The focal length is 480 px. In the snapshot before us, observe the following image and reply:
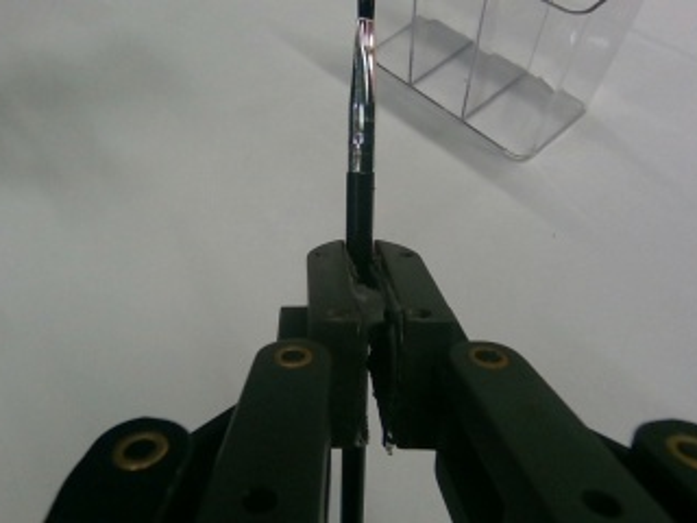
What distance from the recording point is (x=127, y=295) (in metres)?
0.235

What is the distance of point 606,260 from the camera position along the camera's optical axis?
0.760 feet

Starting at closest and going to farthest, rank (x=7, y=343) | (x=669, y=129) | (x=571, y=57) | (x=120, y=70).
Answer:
(x=571, y=57), (x=7, y=343), (x=669, y=129), (x=120, y=70)

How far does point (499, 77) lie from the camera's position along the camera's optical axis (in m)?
0.231

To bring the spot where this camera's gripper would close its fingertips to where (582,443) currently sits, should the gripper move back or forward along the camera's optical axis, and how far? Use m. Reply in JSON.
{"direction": "back", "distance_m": 0.056}

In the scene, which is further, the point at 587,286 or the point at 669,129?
the point at 669,129

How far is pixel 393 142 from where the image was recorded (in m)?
0.273

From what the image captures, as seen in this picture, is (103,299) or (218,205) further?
(218,205)

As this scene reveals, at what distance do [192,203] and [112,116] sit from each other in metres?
0.098

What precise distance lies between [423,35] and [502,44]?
5.4cm

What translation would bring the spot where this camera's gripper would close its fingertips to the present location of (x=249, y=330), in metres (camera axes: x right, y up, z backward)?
(-0.048, -0.026, -0.110)

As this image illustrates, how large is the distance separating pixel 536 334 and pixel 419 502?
0.289 ft

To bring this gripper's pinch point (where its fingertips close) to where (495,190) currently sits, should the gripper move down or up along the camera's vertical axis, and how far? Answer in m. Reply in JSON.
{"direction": "up", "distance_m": 0.044}

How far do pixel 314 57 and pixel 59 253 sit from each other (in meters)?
0.199

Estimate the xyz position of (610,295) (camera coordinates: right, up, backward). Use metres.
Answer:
(0.119, -0.015, -0.223)

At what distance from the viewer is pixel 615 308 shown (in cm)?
22.0

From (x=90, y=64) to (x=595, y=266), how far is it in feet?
1.132

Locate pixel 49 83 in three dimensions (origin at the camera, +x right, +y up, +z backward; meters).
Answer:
(-0.210, 0.125, -0.316)

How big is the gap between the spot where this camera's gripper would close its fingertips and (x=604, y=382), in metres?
0.147

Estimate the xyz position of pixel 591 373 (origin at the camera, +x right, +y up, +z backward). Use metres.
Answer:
(0.102, -0.047, -0.207)

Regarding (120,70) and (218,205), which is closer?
(218,205)

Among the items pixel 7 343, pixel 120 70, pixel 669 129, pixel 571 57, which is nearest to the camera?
pixel 571 57

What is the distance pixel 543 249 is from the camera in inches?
9.28

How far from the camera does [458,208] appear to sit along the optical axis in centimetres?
25.0

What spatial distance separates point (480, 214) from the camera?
24.7cm

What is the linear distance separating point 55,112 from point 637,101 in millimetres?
360

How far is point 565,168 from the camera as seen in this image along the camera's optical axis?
25.8 centimetres
